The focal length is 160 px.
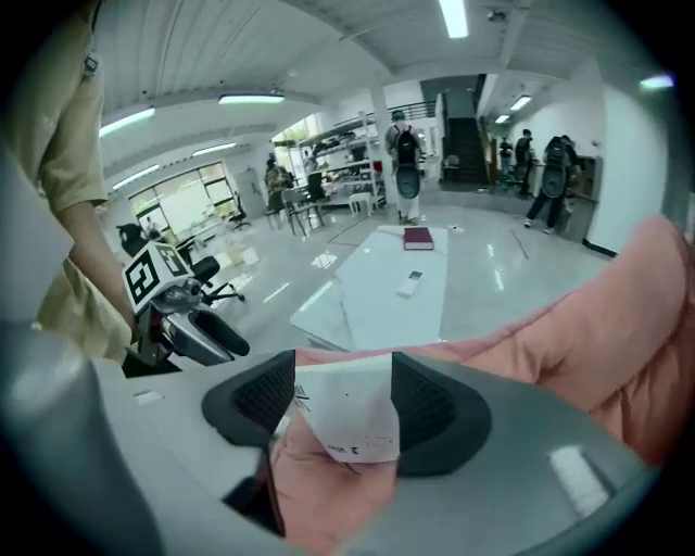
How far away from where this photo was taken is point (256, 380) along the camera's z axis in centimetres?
5.2

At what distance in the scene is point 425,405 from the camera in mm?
54

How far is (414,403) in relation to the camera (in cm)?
6.2

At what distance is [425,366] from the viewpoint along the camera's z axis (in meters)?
0.062

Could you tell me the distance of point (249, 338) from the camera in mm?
1350

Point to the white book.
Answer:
(348,418)

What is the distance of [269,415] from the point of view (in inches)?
2.27

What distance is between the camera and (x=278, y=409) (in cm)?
6.4

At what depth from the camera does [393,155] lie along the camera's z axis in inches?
76.89
